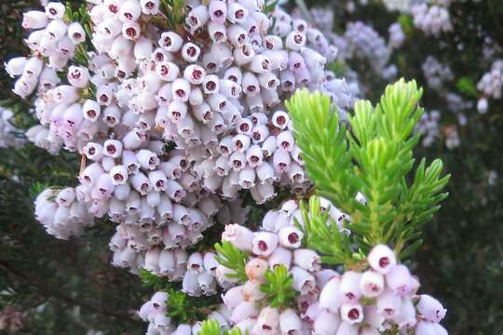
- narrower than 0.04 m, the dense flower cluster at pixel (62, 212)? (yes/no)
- yes
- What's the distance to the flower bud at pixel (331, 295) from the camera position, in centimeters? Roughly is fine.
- Somewhere near 25 cm.
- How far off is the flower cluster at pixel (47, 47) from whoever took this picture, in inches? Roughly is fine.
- Maybe 13 in.
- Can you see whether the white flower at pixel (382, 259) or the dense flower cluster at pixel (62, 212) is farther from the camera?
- I'd go with the dense flower cluster.
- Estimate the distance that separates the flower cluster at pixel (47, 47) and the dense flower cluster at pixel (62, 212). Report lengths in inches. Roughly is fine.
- Around 2 in, point to point.
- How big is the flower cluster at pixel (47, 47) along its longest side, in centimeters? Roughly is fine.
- It's about 3 cm long.
